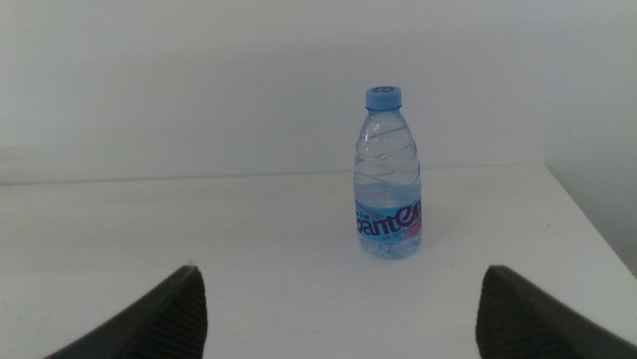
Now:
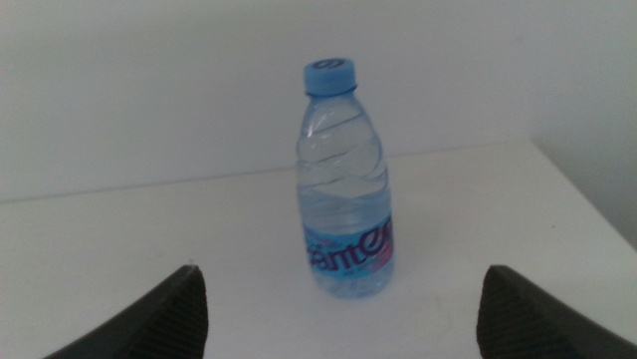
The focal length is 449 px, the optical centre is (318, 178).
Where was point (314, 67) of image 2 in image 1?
[373, 91]
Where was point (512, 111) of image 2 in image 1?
[528, 137]
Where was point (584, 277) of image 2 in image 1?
[564, 258]
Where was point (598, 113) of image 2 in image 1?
[602, 143]
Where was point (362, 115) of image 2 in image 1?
[405, 127]
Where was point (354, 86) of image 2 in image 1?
[400, 105]
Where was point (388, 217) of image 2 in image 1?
[418, 200]
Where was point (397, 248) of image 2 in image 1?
[424, 231]
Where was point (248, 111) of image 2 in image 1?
[314, 123]
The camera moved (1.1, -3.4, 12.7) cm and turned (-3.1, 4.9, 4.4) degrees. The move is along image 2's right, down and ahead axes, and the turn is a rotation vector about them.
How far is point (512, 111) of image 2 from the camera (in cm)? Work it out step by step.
Same point in image 1: (528, 137)
Lens distortion: small
With the camera's turn undone = (528, 137) rotated by (3.1, -4.9, -4.4) degrees = (480, 100)
Shift in x = 480 − 512 = -32 px
Pixels from centre = 480 − 318 = 162 px
Depth = (focal length × move right − pixels from centre × move ahead) ÷ shift = (449 × 1.1 − 162 × 12.7) ÷ (-32) = (493.9 − 2057.4) ÷ (-32) = -1563.5 ÷ (-32) = 48.9 cm
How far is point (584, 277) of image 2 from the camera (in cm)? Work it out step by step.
Same point in image 1: (564, 258)
Lens distortion: small
With the camera's turn undone = (564, 258) rotated by (3.1, -4.9, -4.4) degrees = (519, 214)
Shift in x = 519 − 584 = -65 px
Pixels from centre = 519 − 318 = 201 px
Depth = (focal length × move right − pixels from centre × move ahead) ÷ shift = (449 × 1.1 − 201 × 12.7) ÷ (-65) = (493.9 − 2552.7) ÷ (-65) = -2058.8 ÷ (-65) = 31.7 cm
